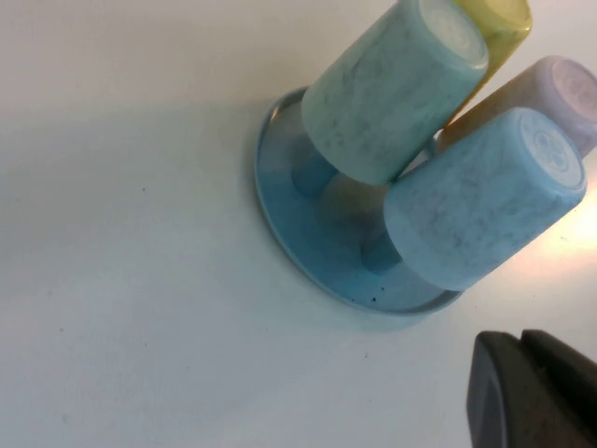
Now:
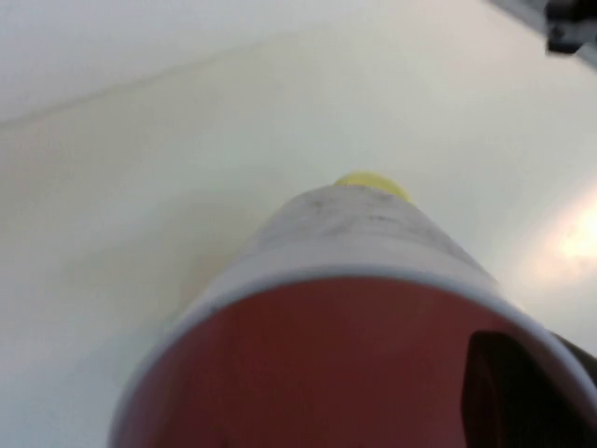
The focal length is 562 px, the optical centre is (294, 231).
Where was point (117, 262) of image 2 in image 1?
[200, 51]
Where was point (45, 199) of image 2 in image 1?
out of view
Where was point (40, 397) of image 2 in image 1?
[115, 148]
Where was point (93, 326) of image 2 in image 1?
[173, 101]
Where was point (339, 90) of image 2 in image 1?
out of view
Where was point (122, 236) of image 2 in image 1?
[207, 29]
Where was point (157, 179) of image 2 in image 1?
out of view
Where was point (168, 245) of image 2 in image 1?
[252, 52]
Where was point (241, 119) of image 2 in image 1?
out of view
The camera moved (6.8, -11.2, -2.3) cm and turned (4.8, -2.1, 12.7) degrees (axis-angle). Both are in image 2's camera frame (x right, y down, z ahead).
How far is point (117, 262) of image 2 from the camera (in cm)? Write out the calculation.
Match in image 1: (200, 51)
Lens distortion: small
Corrected for the turn = (200, 51) rotated by (-4.8, 2.1, -12.7) degrees = (192, 124)
Shift in y = 124 - 262 = -138 px
Pixels from centre = 124 - 231 = -107 px
Depth = (focal length * move down - pixels from centre * move ahead) / shift = (562 * (-11.2) - (-107) * (-2.3)) / (-138) = (-6294.4 - 246.1) / (-138) = -6540.5 / (-138) = 47.4 cm
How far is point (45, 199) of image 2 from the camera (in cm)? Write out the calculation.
Match in image 1: out of view, so can't triangulate
Estimated depth: about 50.0 cm
